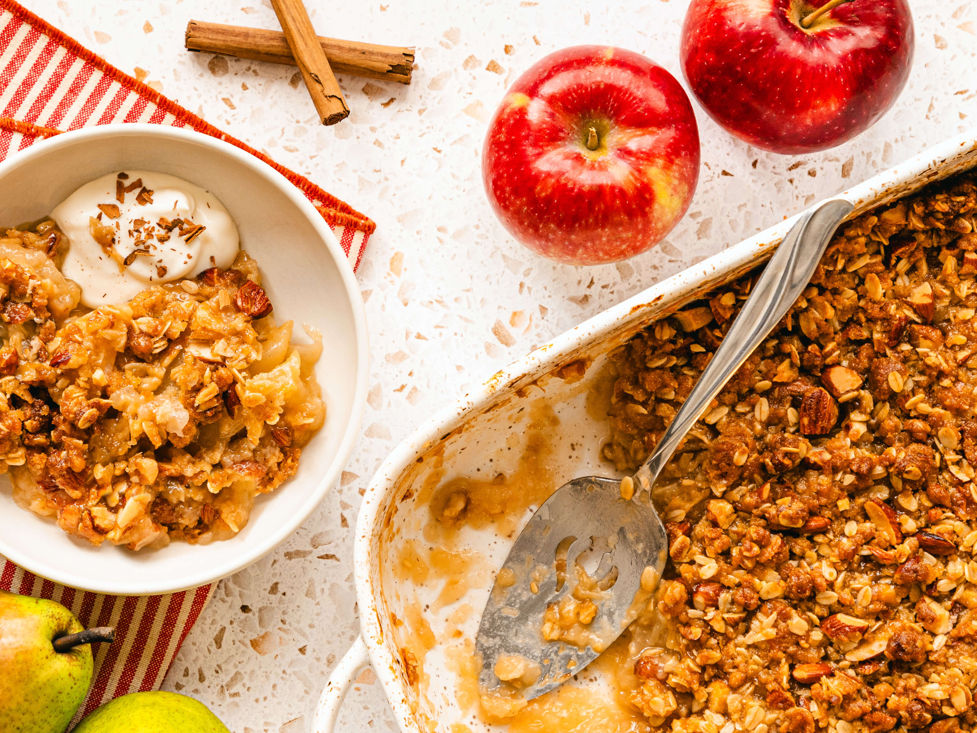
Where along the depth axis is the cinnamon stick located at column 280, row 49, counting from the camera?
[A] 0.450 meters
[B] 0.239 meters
A

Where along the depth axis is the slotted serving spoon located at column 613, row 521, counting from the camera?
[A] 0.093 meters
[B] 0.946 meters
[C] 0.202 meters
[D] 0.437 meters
D

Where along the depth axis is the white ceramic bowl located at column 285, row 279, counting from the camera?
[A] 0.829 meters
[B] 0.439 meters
B

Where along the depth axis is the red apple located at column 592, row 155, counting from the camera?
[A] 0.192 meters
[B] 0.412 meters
B

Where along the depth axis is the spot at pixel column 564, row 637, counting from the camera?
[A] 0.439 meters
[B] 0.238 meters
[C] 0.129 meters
A

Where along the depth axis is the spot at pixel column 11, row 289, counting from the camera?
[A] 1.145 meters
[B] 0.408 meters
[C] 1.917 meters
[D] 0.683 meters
B

